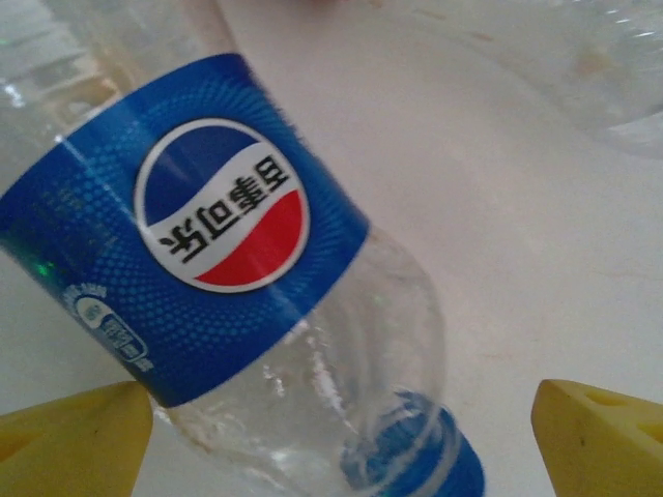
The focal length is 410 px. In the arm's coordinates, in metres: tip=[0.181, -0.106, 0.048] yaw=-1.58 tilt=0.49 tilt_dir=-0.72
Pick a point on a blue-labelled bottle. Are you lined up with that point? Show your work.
Blue-labelled bottle: at (167, 206)
Where the gripper would land: (301, 351)
Error right in the image ≈ -0.032 m
Error up in the image ≈ 0.045 m
Image right, in the arm's axes = (cos(yaw), sin(yaw)) = (cos(-1.58), sin(-1.58)) = (-0.009, -1.000)
Image up, in the arm's axes = (-sin(yaw), cos(yaw)) = (1.000, -0.009)
Move = error right * image right + error up * image up = -0.032 * (-0.009, -1.000) + 0.045 * (1.000, -0.009) = (0.045, 0.032) m
Target = tip + move = (0.181, -0.106) + (0.045, 0.032) = (0.226, -0.074) m
Distance to move = sqrt(0.045^2 + 0.032^2) = 0.055 m
Lined up (within 0.02 m)? 0.055 >= 0.02, so no
